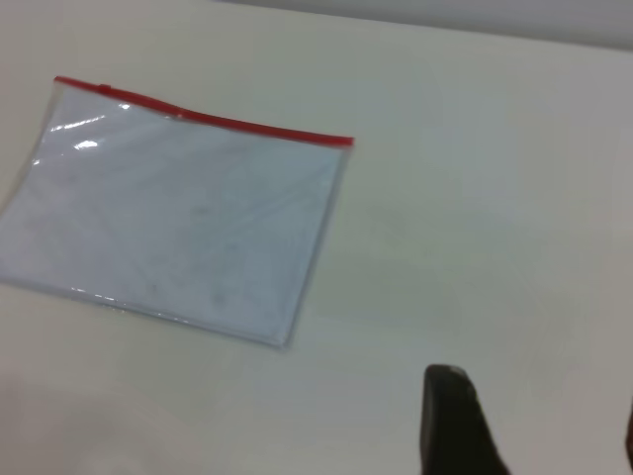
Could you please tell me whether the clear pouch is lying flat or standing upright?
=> Lying flat
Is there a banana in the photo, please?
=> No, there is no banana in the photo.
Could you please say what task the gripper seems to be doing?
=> Possibly reaching for a plastic pouch
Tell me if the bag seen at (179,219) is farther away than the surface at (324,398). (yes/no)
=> yes
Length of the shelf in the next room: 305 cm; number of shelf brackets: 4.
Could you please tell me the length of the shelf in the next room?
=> 305 cm
